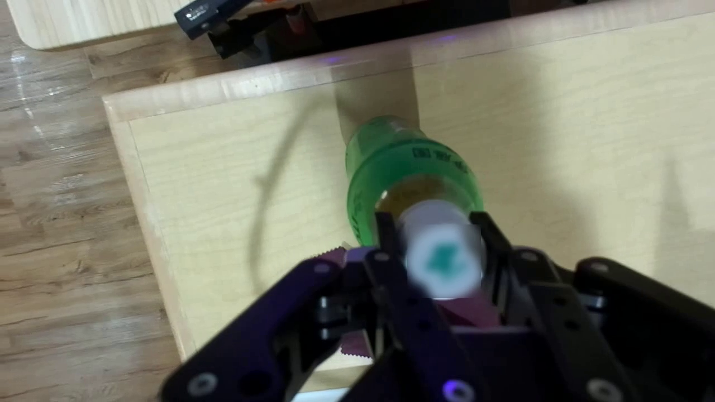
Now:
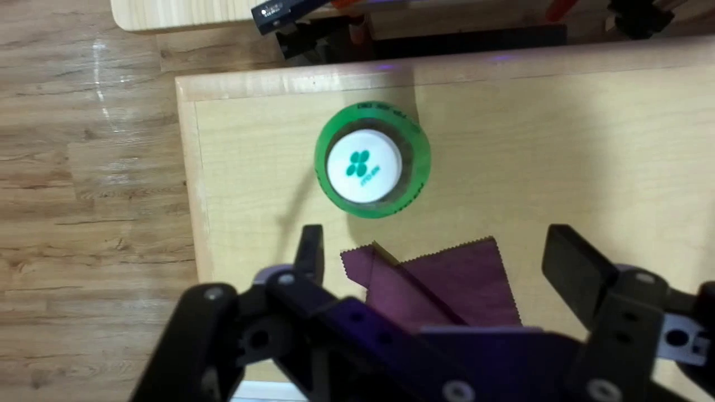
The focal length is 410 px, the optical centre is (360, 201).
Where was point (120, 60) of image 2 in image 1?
[44, 71]
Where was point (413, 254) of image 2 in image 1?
hidden
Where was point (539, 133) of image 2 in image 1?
[494, 111]
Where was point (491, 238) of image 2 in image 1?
hidden
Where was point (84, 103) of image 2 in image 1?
[11, 123]
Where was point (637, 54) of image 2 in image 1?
[580, 21]
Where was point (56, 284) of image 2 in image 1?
[17, 318]
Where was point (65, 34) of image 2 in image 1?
out of view
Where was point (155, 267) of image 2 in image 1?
[122, 285]
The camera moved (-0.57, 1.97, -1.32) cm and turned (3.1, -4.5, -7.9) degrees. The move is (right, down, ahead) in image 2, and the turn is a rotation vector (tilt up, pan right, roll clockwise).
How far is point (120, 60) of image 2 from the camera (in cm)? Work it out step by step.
Match in image 1: (44, 71)
Lens distortion: small
Corrected for the turn = (44, 71) rotated by (-3.1, 4.5, 7.9) degrees = (115, 64)
Shift in x = 115 − 120 = -5 px, too small to triangulate
Depth ≈ 129.1 cm
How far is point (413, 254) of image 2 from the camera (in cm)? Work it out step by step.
Match in image 1: hidden, so can't triangulate
Depth ≈ 38.6 cm
